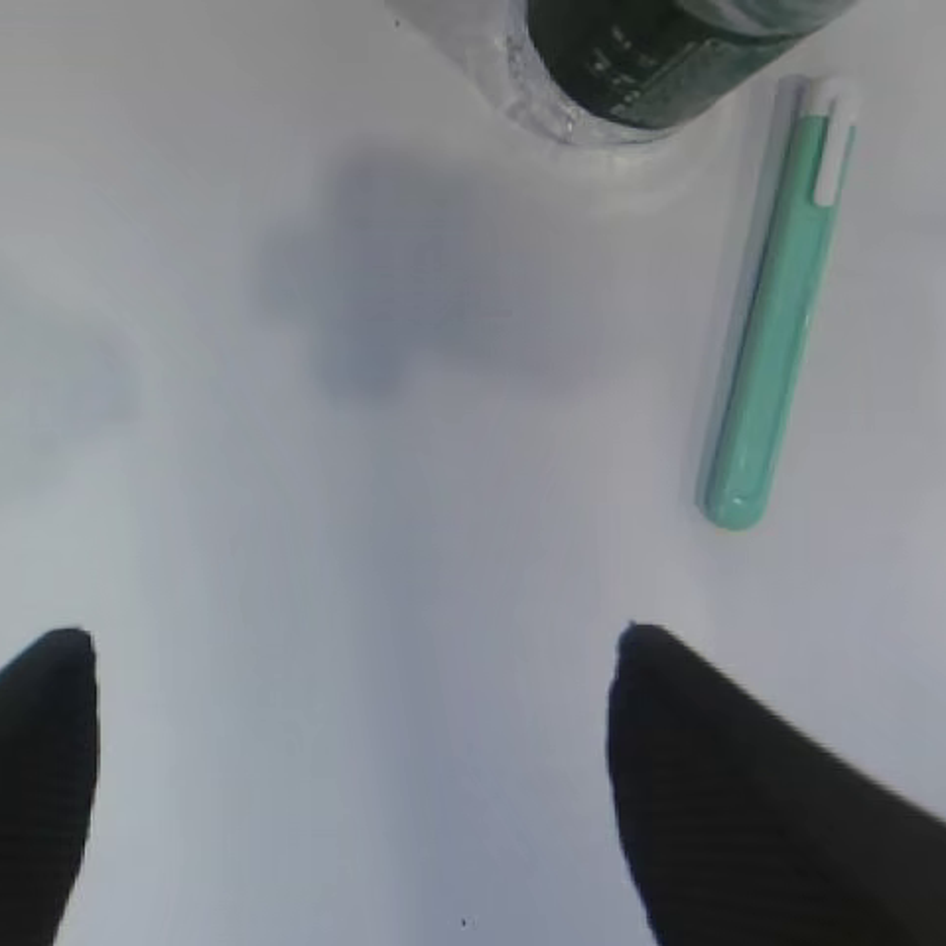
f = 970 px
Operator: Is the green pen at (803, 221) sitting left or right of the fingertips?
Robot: Right.
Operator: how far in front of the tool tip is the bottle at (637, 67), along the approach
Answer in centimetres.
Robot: About 12.9cm.
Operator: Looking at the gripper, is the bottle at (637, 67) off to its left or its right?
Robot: Right.
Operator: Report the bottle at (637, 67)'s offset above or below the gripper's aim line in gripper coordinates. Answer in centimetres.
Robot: 7.5cm up.
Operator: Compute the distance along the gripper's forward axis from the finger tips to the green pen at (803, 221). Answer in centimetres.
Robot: About 17.3cm.
